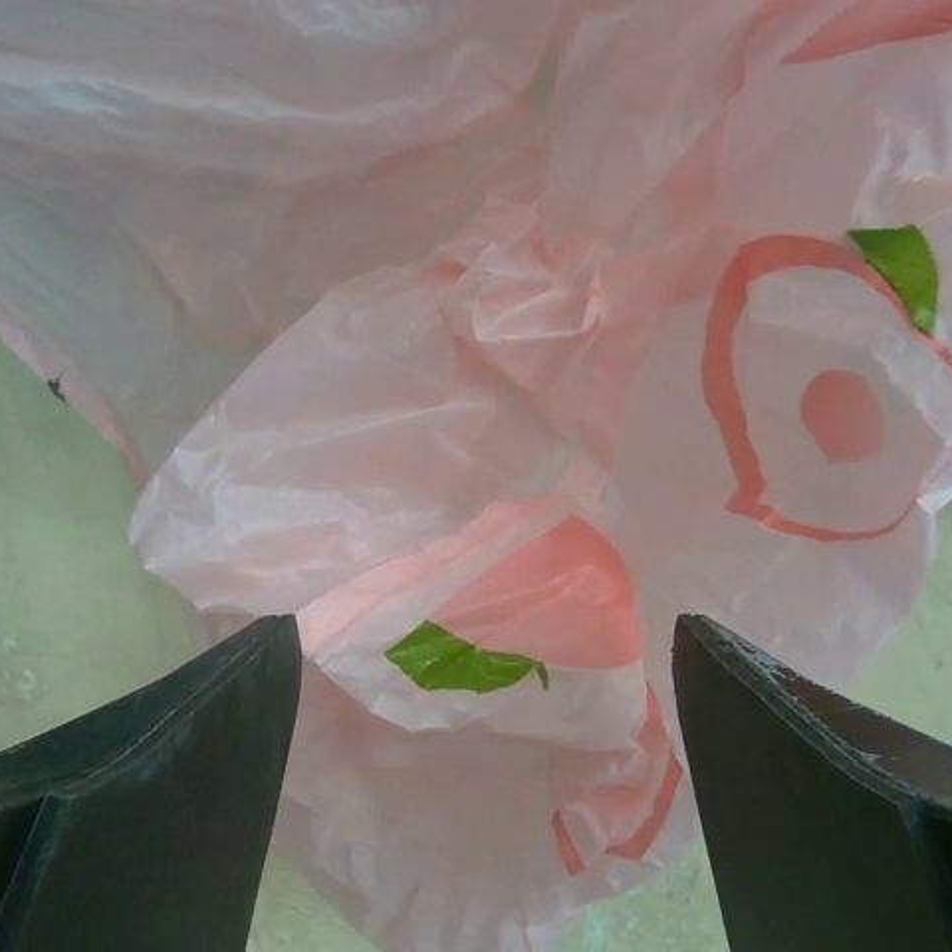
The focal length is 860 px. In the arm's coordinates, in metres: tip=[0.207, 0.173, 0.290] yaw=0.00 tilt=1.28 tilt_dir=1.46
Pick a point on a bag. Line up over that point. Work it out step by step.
Bag: pixel (512, 657)
Spot straight below the gripper: (459, 662)
Gap right in the image ~ 0.010 m
Gap up in the image ~ 0.002 m
Image right, in the arm's axes = (cos(yaw), sin(yaw)) = (cos(0.00), sin(0.00)) = (1.000, 0.000)
Image up, in the arm's axes = (-sin(yaw), cos(yaw)) = (0.000, 1.000)
Move = gap right * image right + gap up * image up = 0.010 * (1.000, 0.000) + 0.002 * (0.000, 1.000) = (0.010, 0.002) m
New position = tip + move = (0.207, 0.173) + (0.010, 0.002) = (0.217, 0.175) m
Length of the move = sqrt(0.010**2 + 0.002**2) = 0.010 m
Already lined up (within 0.02 m)? 0.010 < 0.02, so yes
